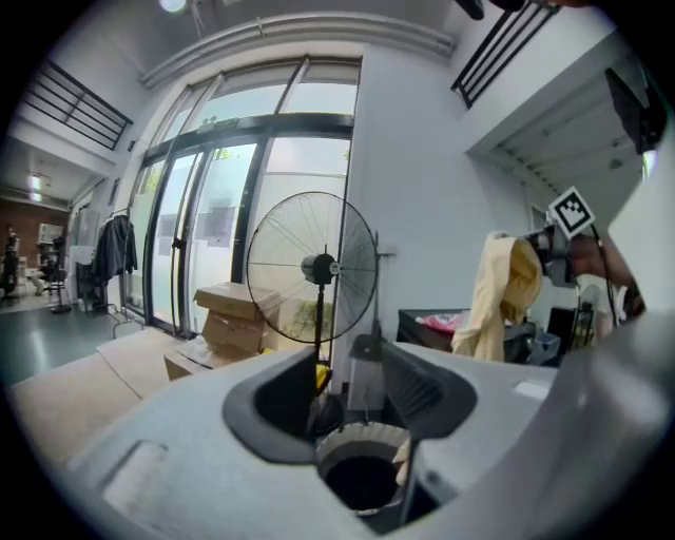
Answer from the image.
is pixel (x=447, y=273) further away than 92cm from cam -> Yes
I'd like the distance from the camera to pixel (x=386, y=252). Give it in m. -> Its depth is about 1.159m.
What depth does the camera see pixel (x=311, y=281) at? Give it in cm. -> I'd say 86.0cm.
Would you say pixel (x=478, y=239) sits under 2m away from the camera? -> Yes
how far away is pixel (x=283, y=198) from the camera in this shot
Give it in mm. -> Depth: 1437mm.
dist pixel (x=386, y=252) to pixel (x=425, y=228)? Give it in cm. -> My estimate is 39.6cm.
